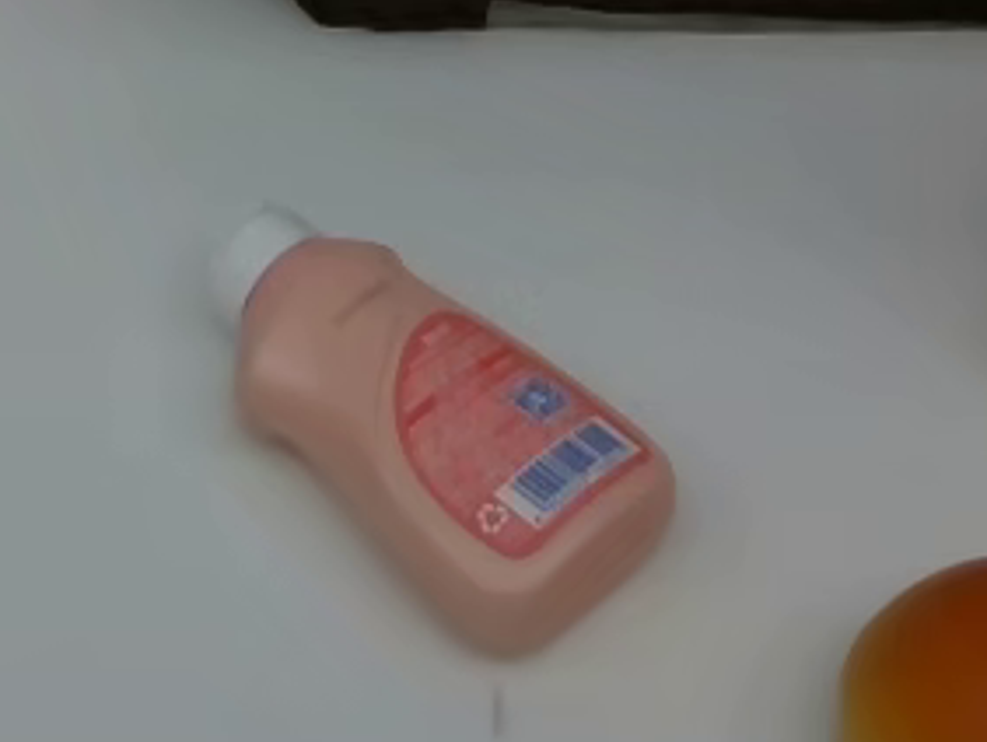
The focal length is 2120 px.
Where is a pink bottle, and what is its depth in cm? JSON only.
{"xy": [512, 491], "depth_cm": 40.6}
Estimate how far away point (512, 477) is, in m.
0.408
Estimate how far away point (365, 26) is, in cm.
53.2
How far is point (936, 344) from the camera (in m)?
0.470
